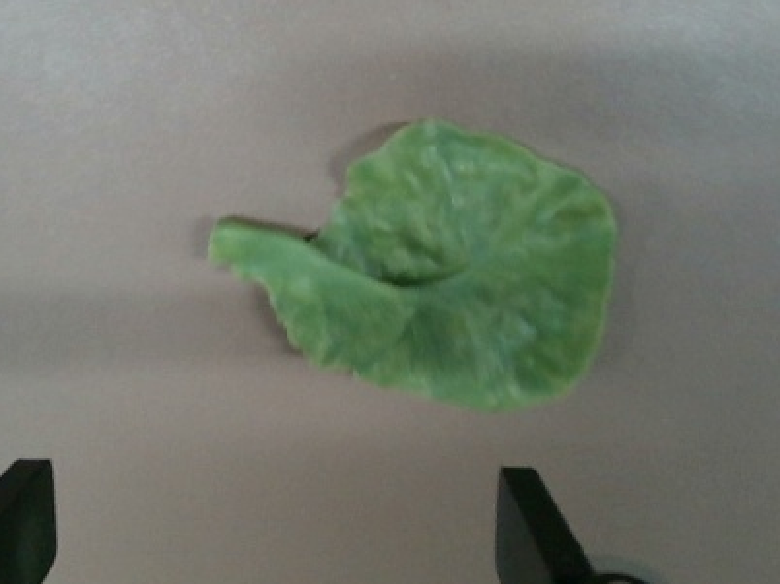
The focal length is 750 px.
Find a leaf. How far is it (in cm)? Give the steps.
Position in the image: (455, 282)
Edge pixels: (379, 385), (449, 125)
Size in pixels = √((449 - 379)² + (385 - 125)²) = 269 px
True size ≈ 10.1 cm
Distance = focal length × true size / size in pixels = 750 × 10.1 / 269 = 28.2 cm
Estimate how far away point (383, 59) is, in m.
0.266
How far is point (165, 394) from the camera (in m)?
0.293
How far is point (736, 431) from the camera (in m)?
0.300
